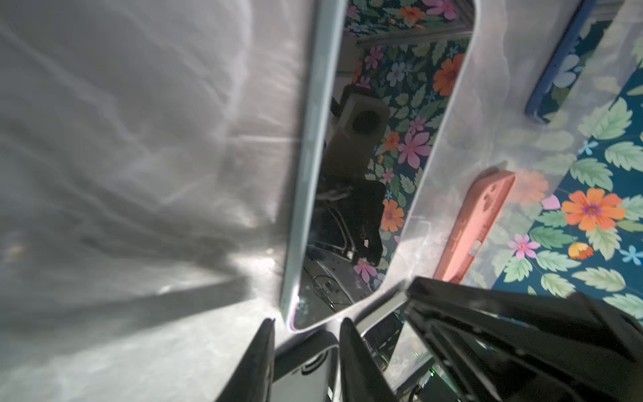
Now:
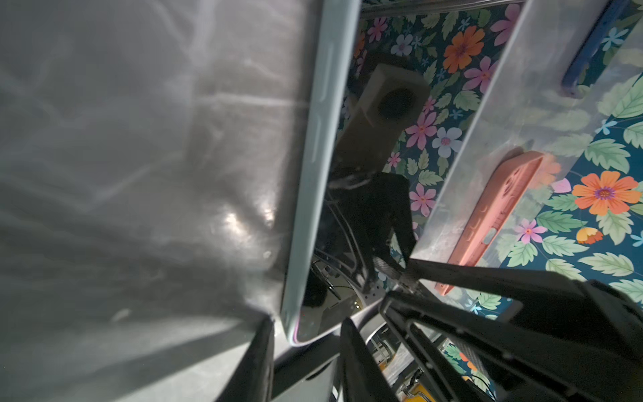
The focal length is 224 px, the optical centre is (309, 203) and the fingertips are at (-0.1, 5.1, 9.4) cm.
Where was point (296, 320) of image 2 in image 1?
[292, 307]
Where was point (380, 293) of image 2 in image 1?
[366, 292]
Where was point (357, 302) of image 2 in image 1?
[346, 298]
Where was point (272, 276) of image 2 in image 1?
[273, 270]
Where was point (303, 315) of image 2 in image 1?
[299, 303]
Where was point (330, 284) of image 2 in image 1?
[320, 282]
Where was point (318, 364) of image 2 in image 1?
[313, 354]
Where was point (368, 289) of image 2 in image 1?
[354, 287]
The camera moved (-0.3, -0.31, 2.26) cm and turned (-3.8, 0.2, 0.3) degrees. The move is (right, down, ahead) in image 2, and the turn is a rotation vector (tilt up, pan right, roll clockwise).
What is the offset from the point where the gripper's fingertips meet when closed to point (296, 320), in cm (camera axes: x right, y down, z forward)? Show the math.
In image 1: (292, 307)
Lens distortion: small
Without the rotation = (292, 307) rotated by (3.8, -0.2, -0.3) degrees = (292, 290)
Shift in y = 290 - 320 = -30 px
Pixels from centre = 290 - 203 = 87 px
Depth = (focal length * move down - pixels from centre * move ahead) / shift = (224 * (-0.31) - 87 * 2.26) / (-30) = (-69.44 - 196.62) / (-30) = -266.06 / (-30) = 8.9 cm
Right of the camera ~ -0.5 cm
Down from the camera ~ 4.3 cm
From the fingertips = (right, down, depth) - fingertips = (-0.5, 4.3, 8.9) - (-0.1, 5.1, 9.4) = (-0.4, -0.8, -0.5) cm
Would closing now pinch that exact spot? yes
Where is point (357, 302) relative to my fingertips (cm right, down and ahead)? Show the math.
In image 1: (346, 298)
Lens distortion: small
Without the rotation = (346, 298) rotated by (3.8, -0.2, -0.3) degrees = (345, 281)
Shift in y = 281 - 302 = -21 px
Pixels from centre = 281 - 203 = 78 px
Depth = (focal length * move down - pixels from centre * move ahead) / shift = (224 * (-0.31) - 78 * 2.26) / (-21) = (-69.44 - 176.28) / (-21) = -245.72 / (-21) = 11.7 cm
Right of the camera ~ 2.6 cm
Down from the camera ~ 4.9 cm
From the fingertips = (right, down, depth) - fingertips = (2.6, 4.9, 11.7) - (-0.1, 5.1, 9.4) = (2.7, -0.2, 2.3) cm
Would closing now pinch that exact spot? no
